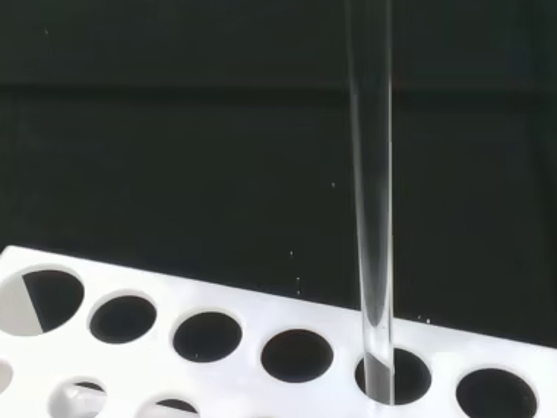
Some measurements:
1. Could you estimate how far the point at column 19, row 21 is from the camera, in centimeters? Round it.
Approximately 59 cm.
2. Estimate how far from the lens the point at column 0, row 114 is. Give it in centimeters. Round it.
Approximately 52 cm.
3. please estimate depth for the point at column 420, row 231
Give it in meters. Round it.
Approximately 0.43 m.
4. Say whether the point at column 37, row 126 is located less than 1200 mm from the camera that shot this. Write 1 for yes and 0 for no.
1
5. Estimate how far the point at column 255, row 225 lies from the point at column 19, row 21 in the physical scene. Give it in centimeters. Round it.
Approximately 26 cm.
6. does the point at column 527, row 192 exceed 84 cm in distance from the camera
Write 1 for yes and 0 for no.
0
